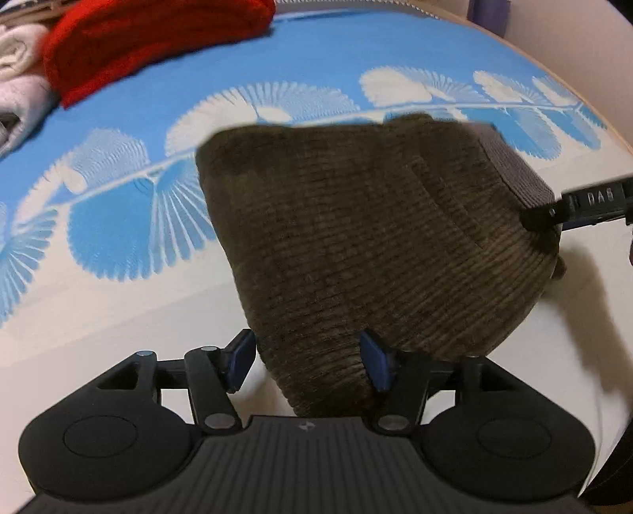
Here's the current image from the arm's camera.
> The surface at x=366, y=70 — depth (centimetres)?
46.2 centimetres
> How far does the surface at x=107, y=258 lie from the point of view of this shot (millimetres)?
254 millimetres
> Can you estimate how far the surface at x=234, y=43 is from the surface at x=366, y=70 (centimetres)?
37.0 centimetres
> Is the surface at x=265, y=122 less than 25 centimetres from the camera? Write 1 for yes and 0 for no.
0
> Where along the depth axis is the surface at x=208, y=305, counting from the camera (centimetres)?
23.0 centimetres
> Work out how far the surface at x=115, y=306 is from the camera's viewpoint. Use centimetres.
22.7 centimetres
